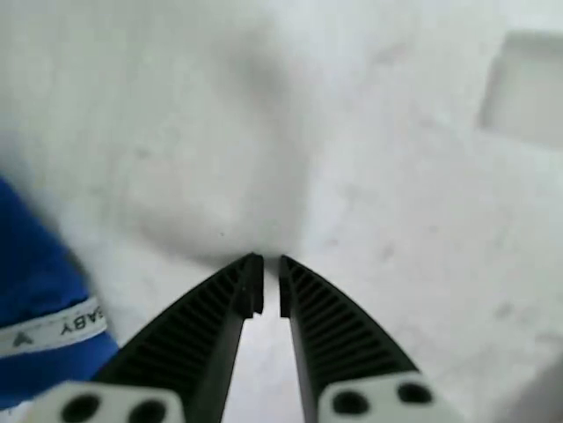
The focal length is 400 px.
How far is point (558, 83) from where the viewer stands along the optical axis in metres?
0.129

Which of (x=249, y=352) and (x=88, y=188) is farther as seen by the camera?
(x=249, y=352)

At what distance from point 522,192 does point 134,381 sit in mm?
144

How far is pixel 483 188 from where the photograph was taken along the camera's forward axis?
147 millimetres

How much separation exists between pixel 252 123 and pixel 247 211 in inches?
1.36

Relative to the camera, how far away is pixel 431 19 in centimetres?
12.0

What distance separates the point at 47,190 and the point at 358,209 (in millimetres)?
116

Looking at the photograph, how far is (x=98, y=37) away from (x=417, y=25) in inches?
3.81

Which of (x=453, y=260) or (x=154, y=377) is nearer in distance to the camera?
(x=154, y=377)

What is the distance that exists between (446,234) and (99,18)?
14.2 cm

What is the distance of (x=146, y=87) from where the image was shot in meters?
0.128

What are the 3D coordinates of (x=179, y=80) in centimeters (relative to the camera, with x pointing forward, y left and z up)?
(12.7, 3.3, 4.2)

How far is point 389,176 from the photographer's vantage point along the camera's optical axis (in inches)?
5.72

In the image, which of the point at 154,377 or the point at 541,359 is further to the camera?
the point at 541,359

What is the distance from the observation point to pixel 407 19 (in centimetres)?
12.0

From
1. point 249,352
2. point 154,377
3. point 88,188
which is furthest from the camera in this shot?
point 249,352

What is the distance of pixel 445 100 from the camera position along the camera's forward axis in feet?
0.433

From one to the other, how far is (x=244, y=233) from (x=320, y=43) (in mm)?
74

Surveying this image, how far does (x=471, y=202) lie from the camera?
0.492 ft

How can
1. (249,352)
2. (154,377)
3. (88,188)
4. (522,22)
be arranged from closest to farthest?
(154,377) < (522,22) < (88,188) < (249,352)

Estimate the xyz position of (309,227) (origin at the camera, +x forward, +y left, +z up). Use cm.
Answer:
(15.6, -1.1, -0.6)

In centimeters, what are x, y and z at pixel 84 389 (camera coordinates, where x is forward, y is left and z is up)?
(7.5, 3.7, -3.4)

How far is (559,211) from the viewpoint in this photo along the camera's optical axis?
152 mm
